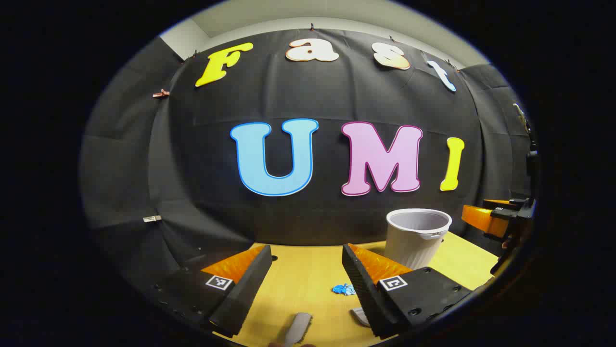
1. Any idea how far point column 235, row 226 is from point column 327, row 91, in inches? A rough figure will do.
28 inches.
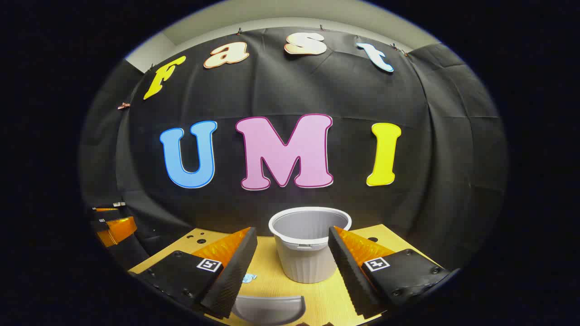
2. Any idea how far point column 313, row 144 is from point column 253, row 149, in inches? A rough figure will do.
9 inches.
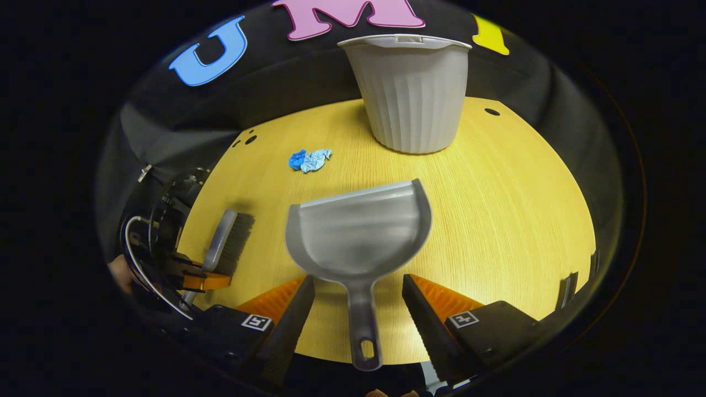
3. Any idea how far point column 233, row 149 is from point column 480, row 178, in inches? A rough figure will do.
29 inches.
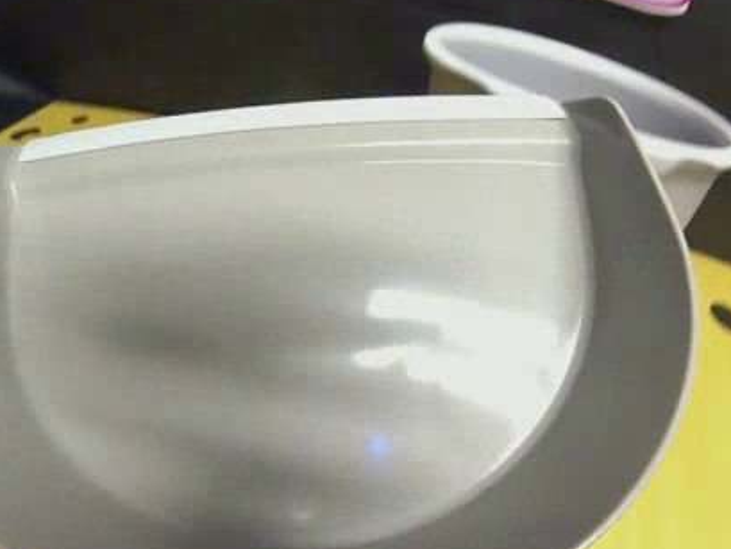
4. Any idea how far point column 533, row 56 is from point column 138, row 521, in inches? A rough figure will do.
17 inches.
